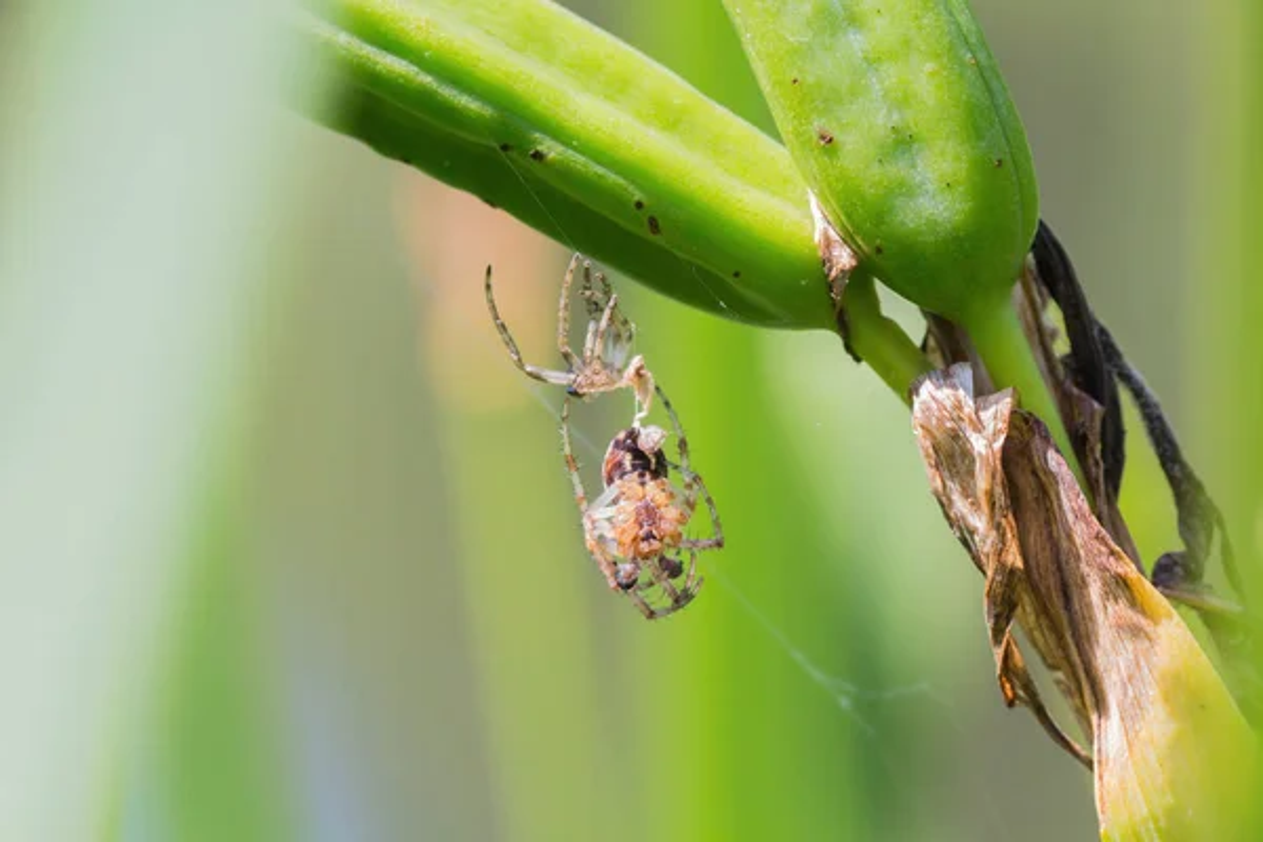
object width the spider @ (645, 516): 0.3 in.
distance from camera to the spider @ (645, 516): 5.5 in.
